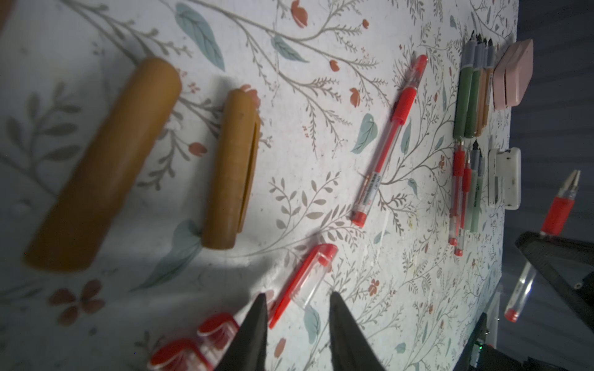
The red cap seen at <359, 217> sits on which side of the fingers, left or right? Right
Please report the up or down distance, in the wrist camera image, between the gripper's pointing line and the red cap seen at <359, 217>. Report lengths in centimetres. 0.7 cm up
